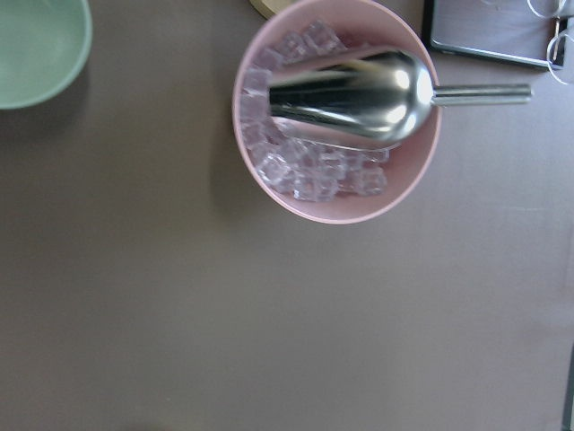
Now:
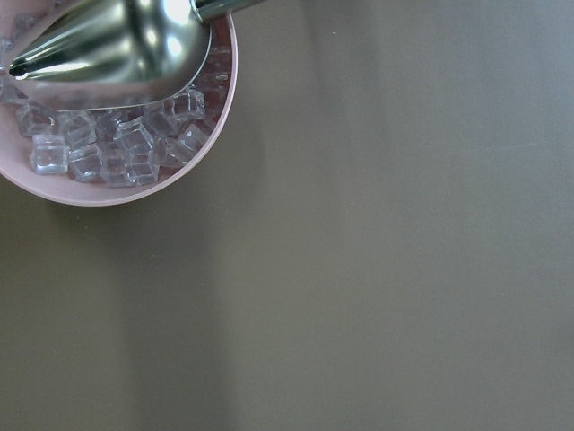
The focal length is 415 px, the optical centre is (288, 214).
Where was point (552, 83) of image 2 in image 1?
[530, 153]
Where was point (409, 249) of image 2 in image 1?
[425, 250]
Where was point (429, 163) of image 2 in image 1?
[450, 192]
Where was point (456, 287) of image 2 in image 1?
[447, 281]
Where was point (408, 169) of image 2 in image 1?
[437, 193]
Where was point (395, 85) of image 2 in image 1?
[443, 131]
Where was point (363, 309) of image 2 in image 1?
[388, 289]
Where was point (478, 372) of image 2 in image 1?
[446, 338]
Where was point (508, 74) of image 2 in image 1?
[508, 141]
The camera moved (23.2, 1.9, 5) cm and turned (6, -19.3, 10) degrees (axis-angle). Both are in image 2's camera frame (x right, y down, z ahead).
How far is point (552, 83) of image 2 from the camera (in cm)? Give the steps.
Same point in image 1: (530, 153)
Lens distortion: small
With the camera's turn undone = (530, 153) rotated by (-6, 19.3, -10) degrees = (749, 117)
Shift in x = 749 − 552 = 197 px
Pixels from centre = 749 − 288 = 461 px
Depth = (focal length × move right − pixels from centre × move ahead) / shift = (415 × 23.2 − 461 × 5) / 197 = (9628 − 2305) / 197 = 7323 / 197 = 37.2 cm
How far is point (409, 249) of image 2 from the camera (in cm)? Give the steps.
Same point in image 1: (425, 250)
Lens distortion: small
With the camera's turn undone = (425, 250) rotated by (-6, 19.3, -10) degrees = (620, 263)
Shift in x = 620 − 409 = 211 px
Pixels from centre = 620 − 288 = 332 px
Depth = (focal length × move right − pixels from centre × move ahead) / shift = (415 × 23.2 − 332 × 5) / 211 = (9628 − 1660) / 211 = 7968 / 211 = 37.8 cm
